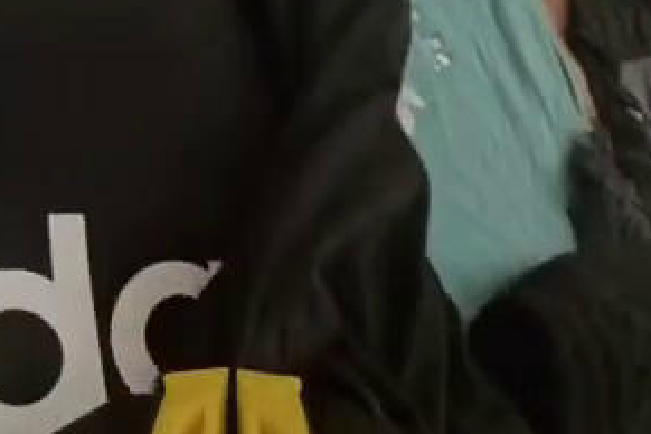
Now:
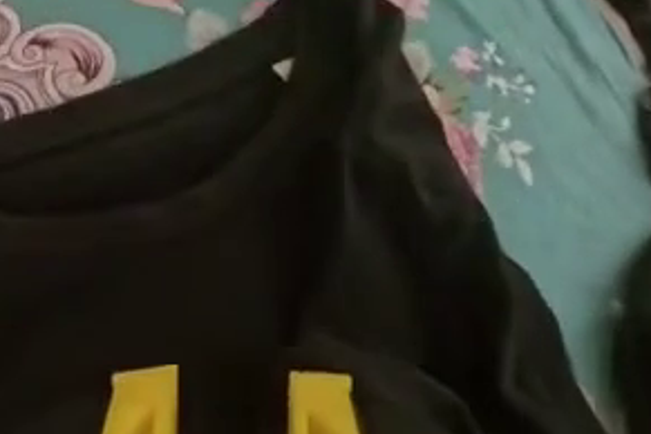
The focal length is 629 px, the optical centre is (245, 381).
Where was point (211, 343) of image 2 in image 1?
out of view
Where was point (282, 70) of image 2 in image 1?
out of view
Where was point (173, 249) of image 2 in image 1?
out of view
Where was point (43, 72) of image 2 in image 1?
out of view
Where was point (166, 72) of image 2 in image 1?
out of view
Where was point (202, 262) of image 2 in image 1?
out of view
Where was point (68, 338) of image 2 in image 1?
out of view
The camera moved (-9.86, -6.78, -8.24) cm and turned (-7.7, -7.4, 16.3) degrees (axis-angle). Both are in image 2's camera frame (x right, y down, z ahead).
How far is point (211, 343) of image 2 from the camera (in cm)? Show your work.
Match in image 1: out of view, so can't triangulate
Estimated depth ~ 24.3 cm
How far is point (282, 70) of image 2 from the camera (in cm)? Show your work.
Match in image 1: out of view, so can't triangulate
Estimated depth ~ 28.2 cm
